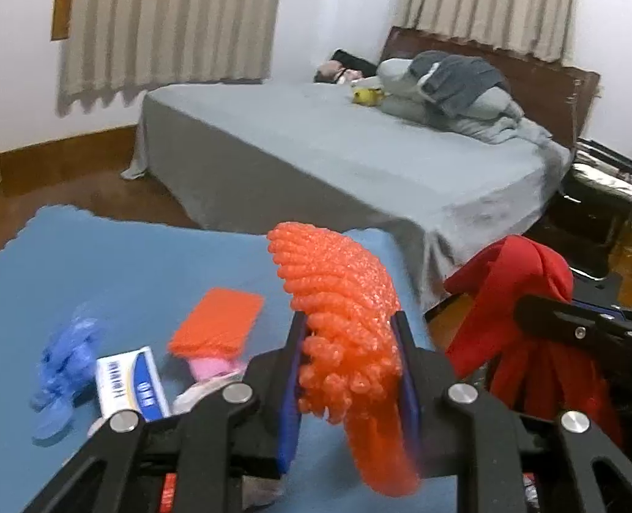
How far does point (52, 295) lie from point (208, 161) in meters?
1.104

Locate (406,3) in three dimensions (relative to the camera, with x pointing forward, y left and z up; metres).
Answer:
(2.555, -0.717, 2.108)

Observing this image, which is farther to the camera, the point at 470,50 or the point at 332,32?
the point at 332,32

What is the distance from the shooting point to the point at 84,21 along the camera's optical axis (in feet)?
5.119

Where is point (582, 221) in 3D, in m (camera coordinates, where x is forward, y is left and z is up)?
(1.855, -1.600, 0.190)

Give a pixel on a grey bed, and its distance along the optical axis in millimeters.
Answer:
[347,150], 1127 millimeters

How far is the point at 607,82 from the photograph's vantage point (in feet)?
5.705

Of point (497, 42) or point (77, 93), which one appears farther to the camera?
point (497, 42)

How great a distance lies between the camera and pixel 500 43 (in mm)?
2153

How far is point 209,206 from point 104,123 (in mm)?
1314

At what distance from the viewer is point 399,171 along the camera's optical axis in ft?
3.325

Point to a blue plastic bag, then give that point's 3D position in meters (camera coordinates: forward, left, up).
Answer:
(66,364), at (0.249, 0.205, -0.091)

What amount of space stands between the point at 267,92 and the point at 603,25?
89.90 inches

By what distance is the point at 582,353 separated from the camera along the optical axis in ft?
0.389

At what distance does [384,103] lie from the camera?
6.540 feet

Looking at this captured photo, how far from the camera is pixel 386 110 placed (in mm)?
1966

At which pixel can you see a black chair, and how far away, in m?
(598, 193), 1.352 m

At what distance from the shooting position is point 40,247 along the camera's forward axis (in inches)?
17.25

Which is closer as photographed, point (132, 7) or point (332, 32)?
point (132, 7)

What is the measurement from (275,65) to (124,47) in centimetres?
131.1
